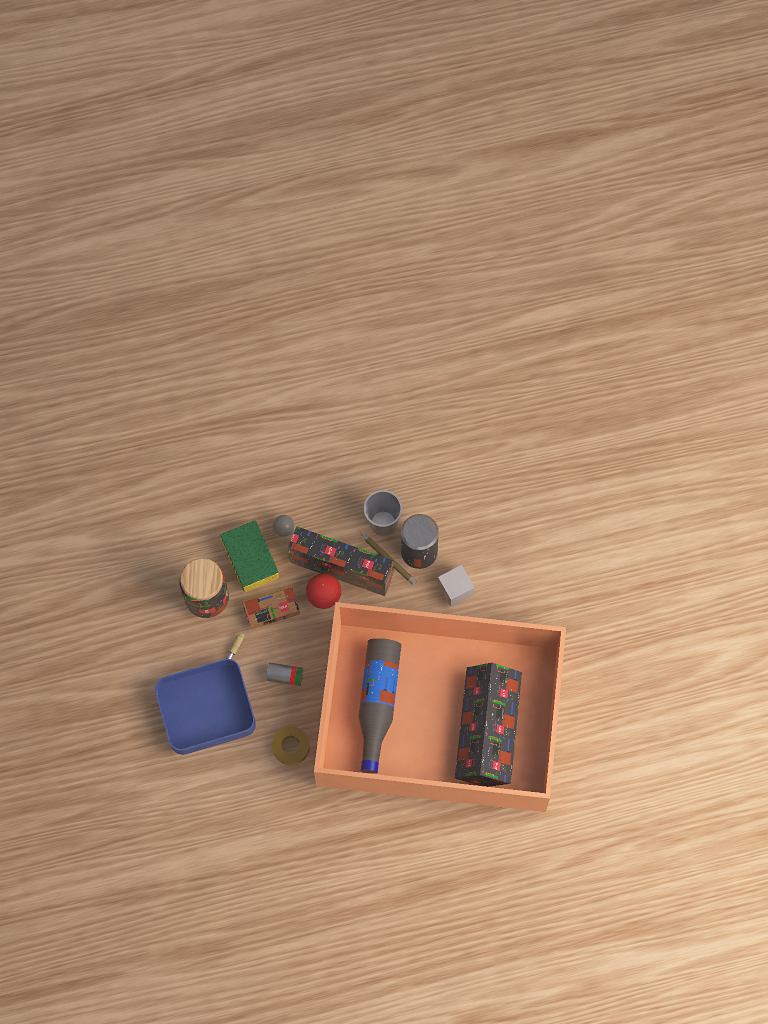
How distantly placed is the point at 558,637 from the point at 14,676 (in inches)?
37.83

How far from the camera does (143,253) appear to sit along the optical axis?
4324 millimetres

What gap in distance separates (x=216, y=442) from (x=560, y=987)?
1.15 metres

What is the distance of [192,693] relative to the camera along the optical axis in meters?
4.05

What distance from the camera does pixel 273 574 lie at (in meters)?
4.09

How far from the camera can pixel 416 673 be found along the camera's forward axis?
4.06m

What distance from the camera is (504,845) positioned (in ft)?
13.02

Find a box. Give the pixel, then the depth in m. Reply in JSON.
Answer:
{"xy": [340, 561], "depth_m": 4.035}

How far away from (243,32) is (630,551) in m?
1.28

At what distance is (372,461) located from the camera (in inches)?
164.97

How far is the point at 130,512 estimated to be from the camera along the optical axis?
416.3 centimetres

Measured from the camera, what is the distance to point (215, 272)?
4311mm

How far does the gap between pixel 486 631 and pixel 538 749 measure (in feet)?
0.74

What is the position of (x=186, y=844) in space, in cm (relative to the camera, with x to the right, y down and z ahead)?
(-34.1, 57.3, 397.3)

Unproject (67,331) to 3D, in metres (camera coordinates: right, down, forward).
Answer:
(-0.587, -0.335, 4.276)
